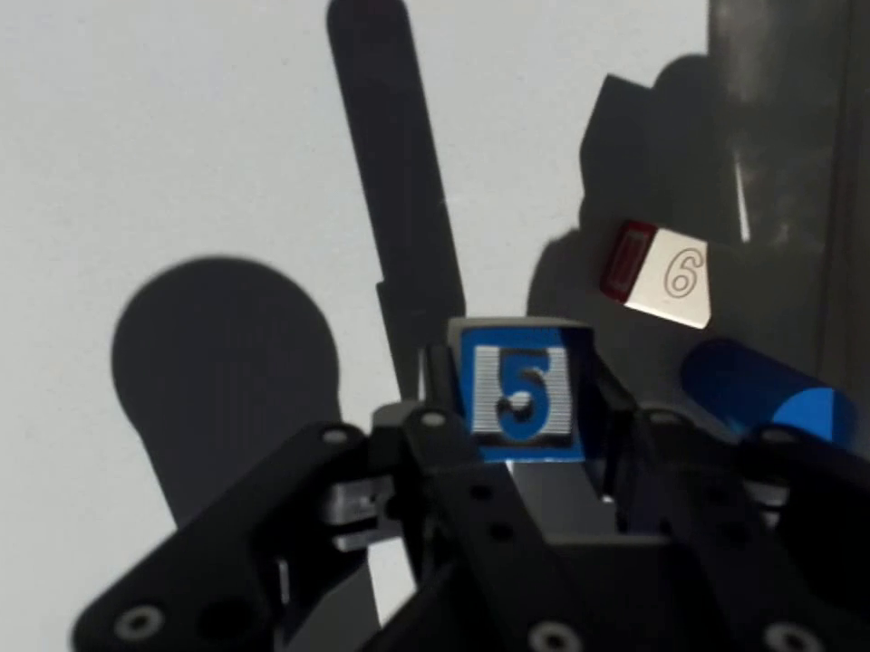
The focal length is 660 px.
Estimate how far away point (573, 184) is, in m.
0.248
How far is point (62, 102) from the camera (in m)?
0.234
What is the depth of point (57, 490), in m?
0.271
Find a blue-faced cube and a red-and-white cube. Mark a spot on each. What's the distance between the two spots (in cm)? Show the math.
Blue-faced cube: at (521, 356), depth ≈ 14.5 cm
Red-and-white cube: at (654, 279), depth ≈ 22.8 cm
Gap across the image ≈ 6.7 cm
Depth gap = 22.8 − 14.5 = 8.3 cm
Total distance = √(gap across the image² + depth gap²) = √(6.7² + 8.3²) = 10.7 cm
